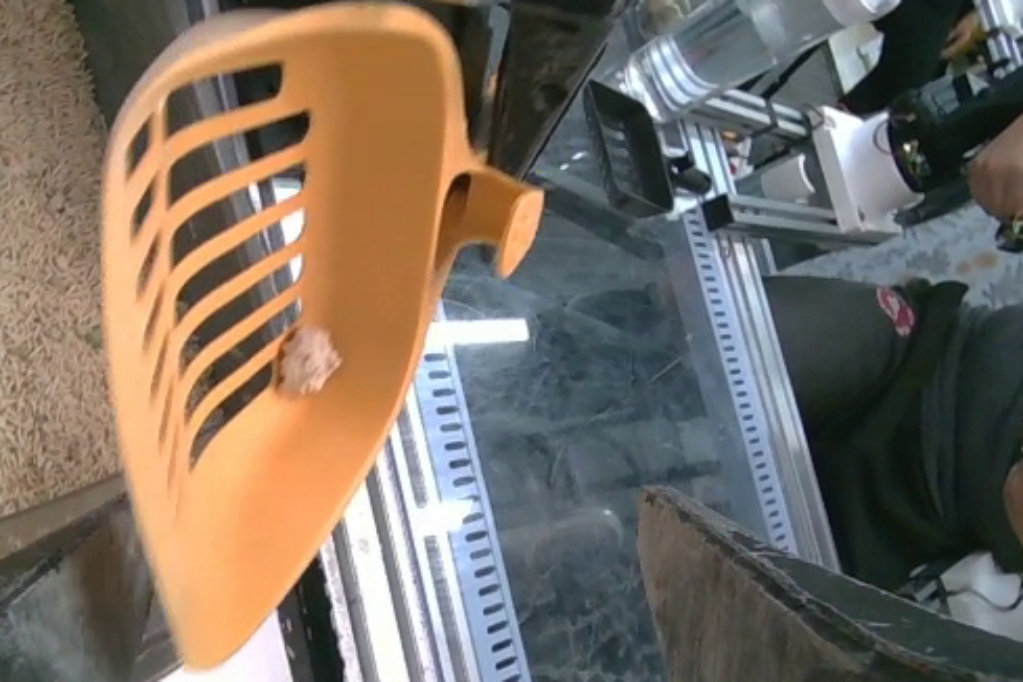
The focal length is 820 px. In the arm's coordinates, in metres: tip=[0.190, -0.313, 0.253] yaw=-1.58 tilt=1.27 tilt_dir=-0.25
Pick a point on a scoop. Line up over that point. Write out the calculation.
Scoop: pixel (245, 469)
Spot straight below the gripper: (320, 530)
Error right in the picture ≈ -0.013 m
Error up in the picture ≈ 0.013 m
Picture right, in the arm's axes = (cos(yaw), sin(yaw)) = (cos(-1.58), sin(-1.58)) = (-0.009, -1.000)
Picture up, in the arm's axes = (-sin(yaw), cos(yaw)) = (1.000, -0.009)
Move = error right * picture right + error up * picture up = -0.013 * (-0.009, -1.000) + 0.013 * (1.000, -0.009) = (0.013, 0.013) m
New position = tip + move = (0.190, -0.313) + (0.013, 0.013) = (0.203, -0.300) m
Distance to move = sqrt(0.013^2 + 0.013^2) = 0.018 m
Lined up before moving (within 0.02 m)? 0.018 < 0.02, so yes
